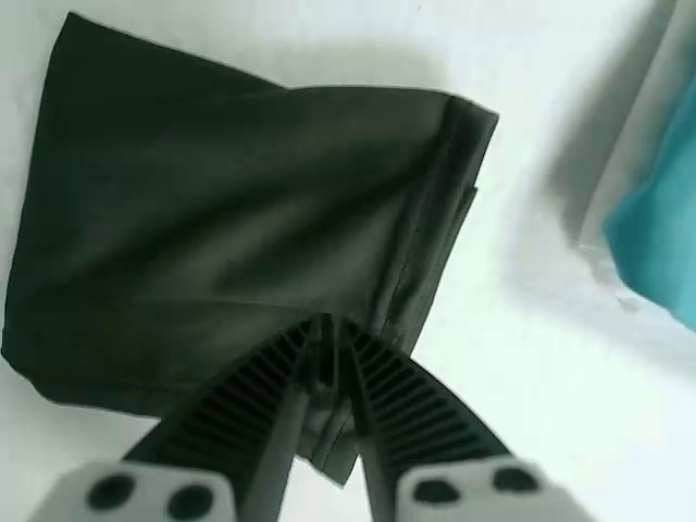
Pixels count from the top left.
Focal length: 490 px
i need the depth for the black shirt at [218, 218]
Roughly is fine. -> Roughly 9 inches
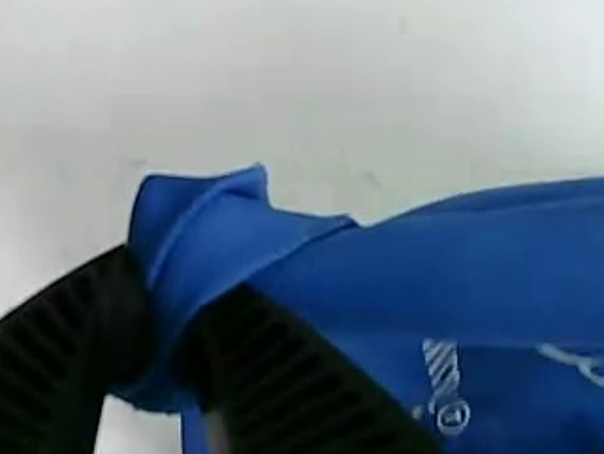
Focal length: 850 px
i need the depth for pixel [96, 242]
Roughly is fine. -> Roughly 14 inches
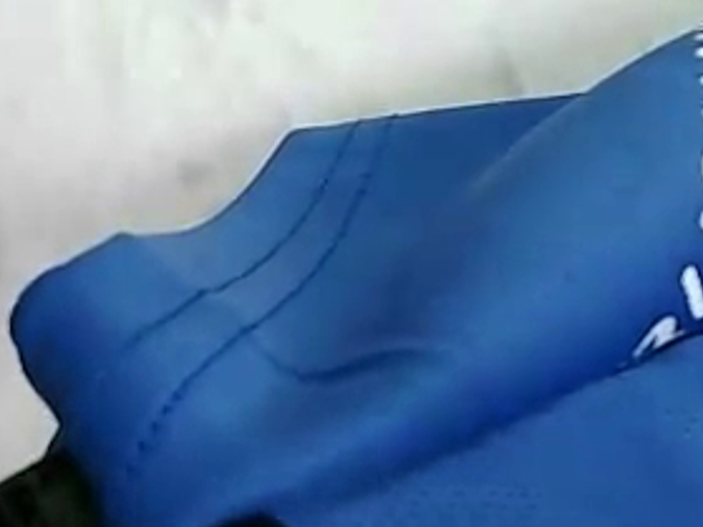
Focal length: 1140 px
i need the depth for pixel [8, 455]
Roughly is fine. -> Roughly 9 inches
